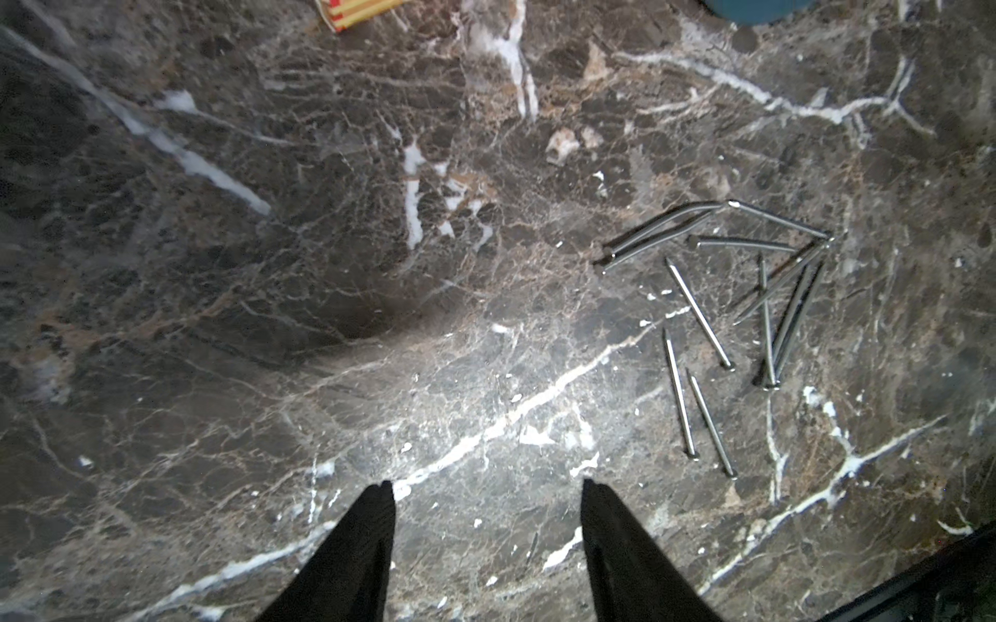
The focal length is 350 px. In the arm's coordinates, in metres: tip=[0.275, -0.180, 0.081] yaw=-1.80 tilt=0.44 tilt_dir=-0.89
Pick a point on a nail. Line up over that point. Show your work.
Nail: pixel (703, 322)
Spot straight below the gripper: (448, 401)
Offset right in the picture ~ 0.138 m
Offset up in the picture ~ 0.028 m
Picture right, in the arm's axes = (cos(yaw), sin(yaw)) = (cos(-1.80), sin(-1.80)) = (-0.227, -0.974)
Picture up, in the arm's axes = (-sin(yaw), cos(yaw)) = (0.974, -0.227)
Move = offset right * picture right + offset up * picture up = 0.138 * (-0.227, -0.974) + 0.028 * (0.974, -0.227) = (-0.004, -0.141) m
Goal = tip + move = (0.275, -0.180) + (-0.004, -0.141) = (0.271, -0.321) m
Distance to move = sqrt((-0.004)**2 + (-0.141)**2) = 0.141 m
Lined up to begin with (within 0.02 m)? 0.141 >= 0.02, so no
